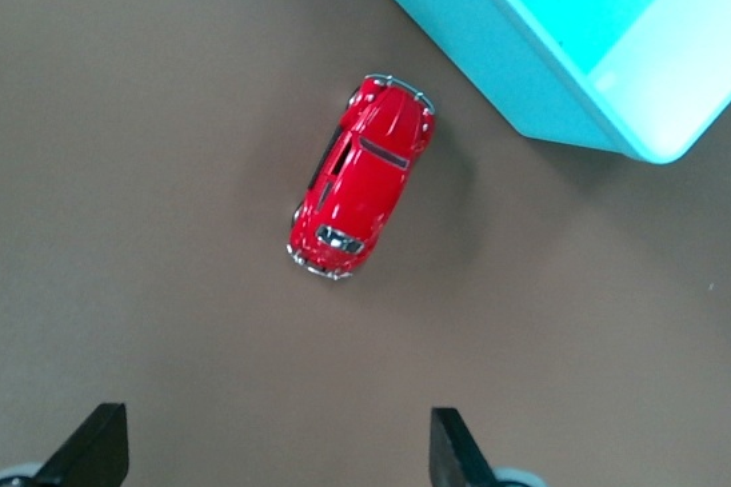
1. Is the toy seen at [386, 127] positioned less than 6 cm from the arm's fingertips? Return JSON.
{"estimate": false}
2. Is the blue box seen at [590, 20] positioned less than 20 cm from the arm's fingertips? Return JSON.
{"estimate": false}
